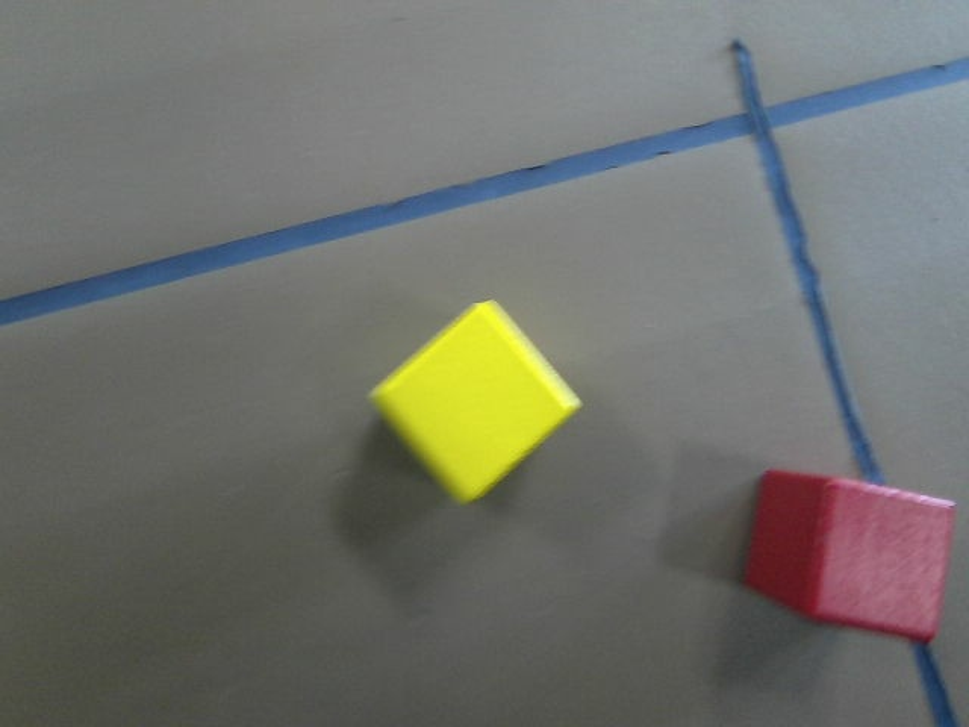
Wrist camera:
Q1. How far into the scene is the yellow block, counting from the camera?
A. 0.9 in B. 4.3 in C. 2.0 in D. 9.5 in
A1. D

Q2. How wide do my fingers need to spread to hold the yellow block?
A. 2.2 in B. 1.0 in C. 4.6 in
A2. A

